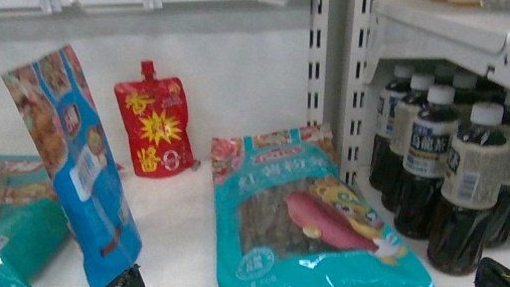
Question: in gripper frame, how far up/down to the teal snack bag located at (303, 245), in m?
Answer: 0.185 metres down.

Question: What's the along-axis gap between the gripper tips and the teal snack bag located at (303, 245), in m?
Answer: About 0.253 metres.

